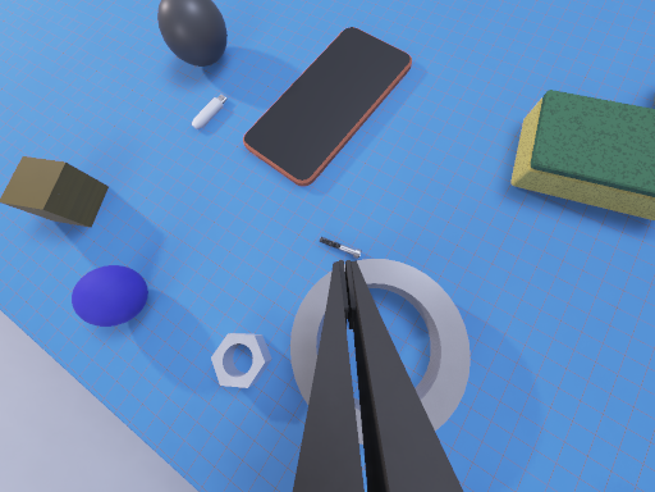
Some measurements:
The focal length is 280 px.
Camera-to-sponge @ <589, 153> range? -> 7.3 inches
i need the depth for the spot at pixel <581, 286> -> 7.6 inches
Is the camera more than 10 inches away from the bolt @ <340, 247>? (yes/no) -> No
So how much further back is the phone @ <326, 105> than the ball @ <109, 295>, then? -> 2.4 inches
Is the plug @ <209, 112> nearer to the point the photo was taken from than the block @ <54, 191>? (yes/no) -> No
